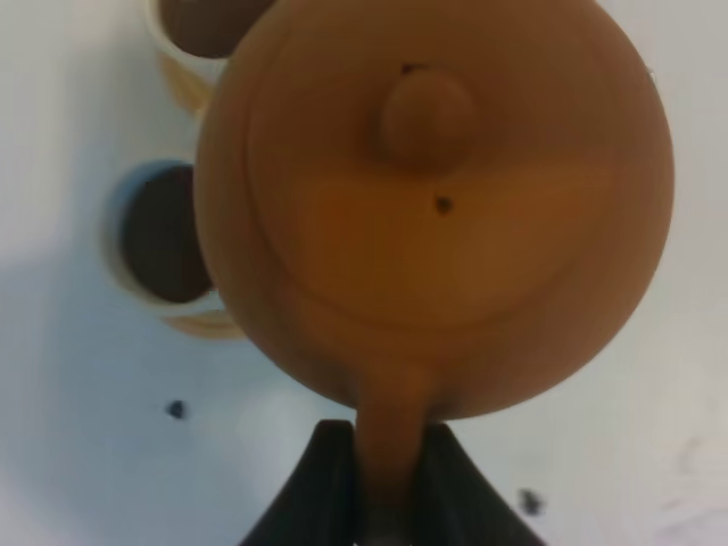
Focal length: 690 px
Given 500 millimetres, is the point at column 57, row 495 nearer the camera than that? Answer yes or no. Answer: Yes
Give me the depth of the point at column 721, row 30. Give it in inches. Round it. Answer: About 10 inches
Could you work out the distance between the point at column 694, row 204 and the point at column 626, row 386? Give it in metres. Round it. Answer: About 0.07 metres
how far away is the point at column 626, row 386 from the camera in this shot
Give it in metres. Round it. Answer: About 0.25 metres
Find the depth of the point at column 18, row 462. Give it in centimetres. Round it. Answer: About 32 centimetres
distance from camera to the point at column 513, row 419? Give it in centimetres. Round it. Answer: About 26 centimetres
